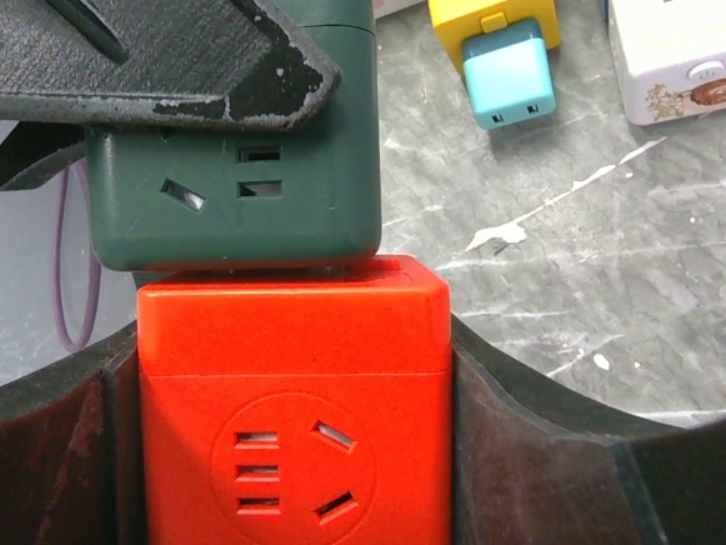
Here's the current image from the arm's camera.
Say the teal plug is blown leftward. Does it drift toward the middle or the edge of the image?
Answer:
the middle
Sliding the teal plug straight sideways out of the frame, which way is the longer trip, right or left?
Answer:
left
